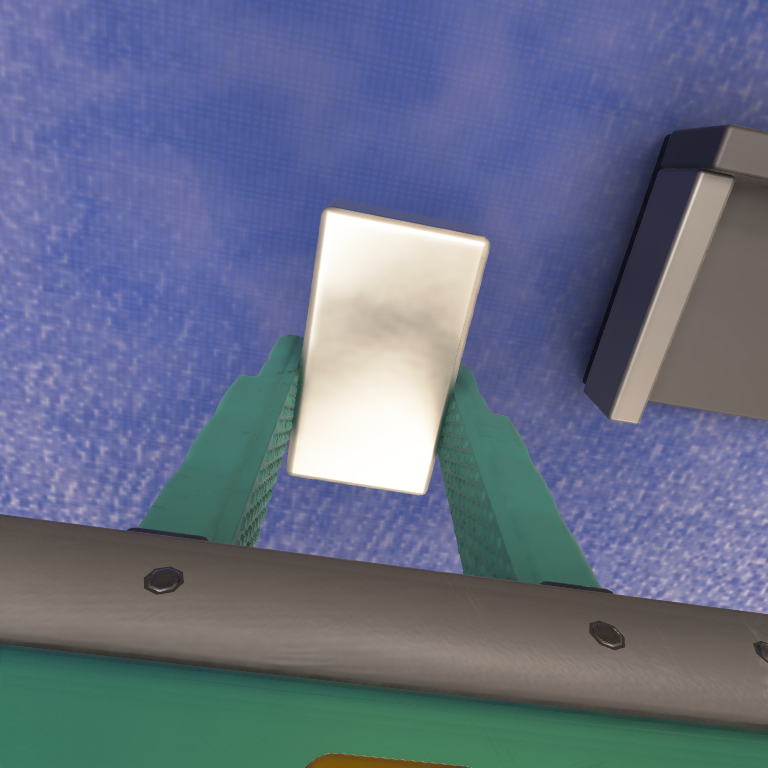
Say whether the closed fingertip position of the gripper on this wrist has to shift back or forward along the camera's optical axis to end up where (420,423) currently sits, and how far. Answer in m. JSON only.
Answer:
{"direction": "back", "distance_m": 0.031}

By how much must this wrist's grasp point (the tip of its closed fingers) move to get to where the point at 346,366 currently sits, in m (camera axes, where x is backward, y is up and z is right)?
(0.039, 0.003, -0.007)

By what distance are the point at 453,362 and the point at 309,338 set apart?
1.78 inches

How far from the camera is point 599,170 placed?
0.801 feet

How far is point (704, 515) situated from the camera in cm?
31.7

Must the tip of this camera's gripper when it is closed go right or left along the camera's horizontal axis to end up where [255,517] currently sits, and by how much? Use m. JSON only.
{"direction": "left", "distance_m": 0.022}

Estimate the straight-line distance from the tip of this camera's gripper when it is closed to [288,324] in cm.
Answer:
7.9

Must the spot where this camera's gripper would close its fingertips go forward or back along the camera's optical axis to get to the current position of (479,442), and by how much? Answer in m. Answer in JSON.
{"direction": "back", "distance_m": 0.063}

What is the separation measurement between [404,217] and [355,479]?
0.087 meters

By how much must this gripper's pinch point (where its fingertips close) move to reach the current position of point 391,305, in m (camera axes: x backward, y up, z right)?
(0.046, 0.021, 0.007)

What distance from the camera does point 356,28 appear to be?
22.2 centimetres

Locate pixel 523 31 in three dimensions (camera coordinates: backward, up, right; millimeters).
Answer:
(-223, 145, 57)

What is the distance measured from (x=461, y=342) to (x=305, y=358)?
1.91 inches

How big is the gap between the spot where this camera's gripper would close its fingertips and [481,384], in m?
0.093

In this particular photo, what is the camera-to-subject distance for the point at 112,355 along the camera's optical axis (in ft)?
0.897

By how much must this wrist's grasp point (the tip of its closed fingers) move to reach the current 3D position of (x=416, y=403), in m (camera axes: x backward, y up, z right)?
(0.034, -0.009, 0.015)

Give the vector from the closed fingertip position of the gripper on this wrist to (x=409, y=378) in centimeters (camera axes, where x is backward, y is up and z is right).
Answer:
(3.7, -0.1, 1.3)

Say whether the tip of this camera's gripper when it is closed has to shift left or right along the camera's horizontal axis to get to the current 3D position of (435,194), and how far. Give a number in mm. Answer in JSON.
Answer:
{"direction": "right", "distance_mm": 28}

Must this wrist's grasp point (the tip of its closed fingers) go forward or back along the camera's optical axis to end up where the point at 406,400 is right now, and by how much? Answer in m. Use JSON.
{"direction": "back", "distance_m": 0.034}

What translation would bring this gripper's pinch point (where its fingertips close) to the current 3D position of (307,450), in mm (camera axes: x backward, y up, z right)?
(28, -24, -20)
